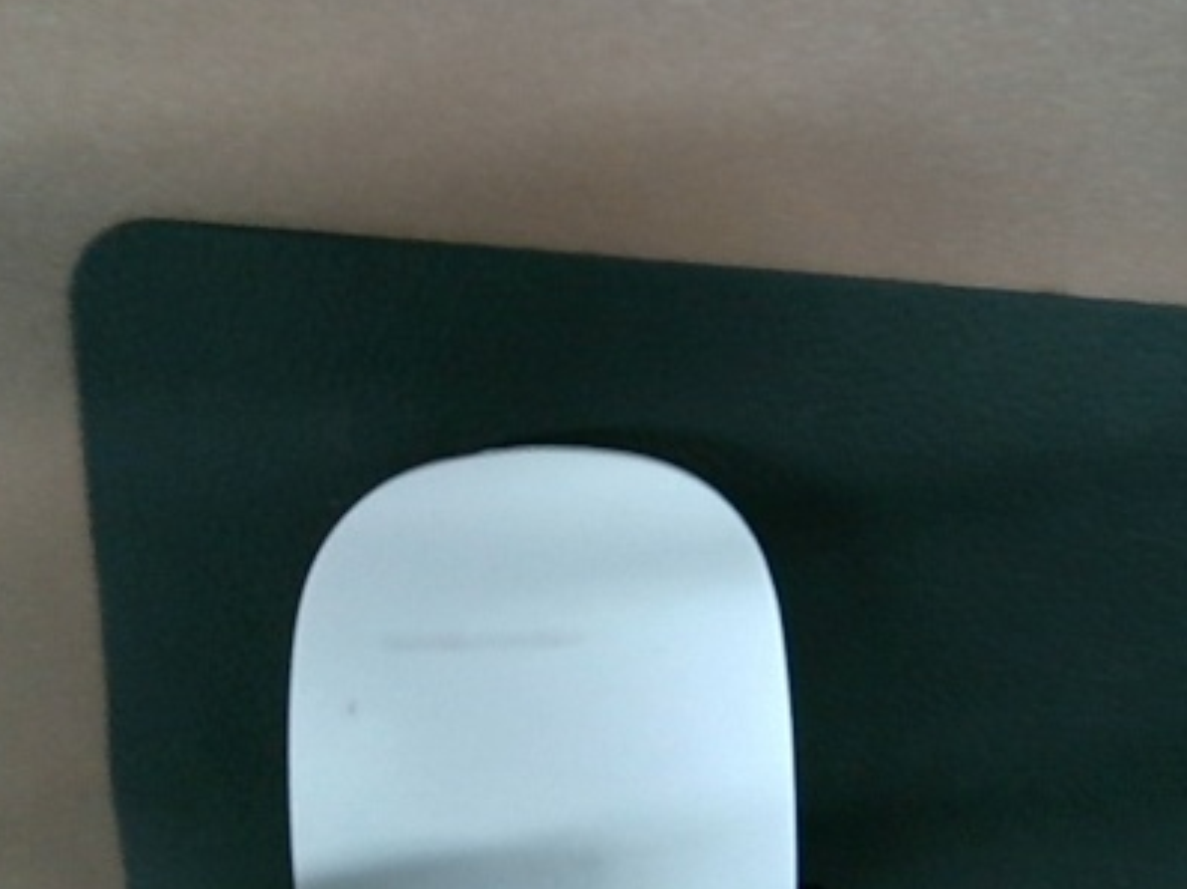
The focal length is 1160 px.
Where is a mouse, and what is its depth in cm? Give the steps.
Location: (544, 803)
Endpoints: (290, 824), (794, 824)
Size in the image = 794 − 290 = 504 px
True size ≈ 5.9 cm
Distance = focal length × true size ÷ size in the image = 1160 × 5.9 ÷ 504 = 13.6 cm
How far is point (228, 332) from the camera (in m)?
0.146
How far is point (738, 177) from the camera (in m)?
0.137
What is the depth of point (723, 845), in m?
0.136
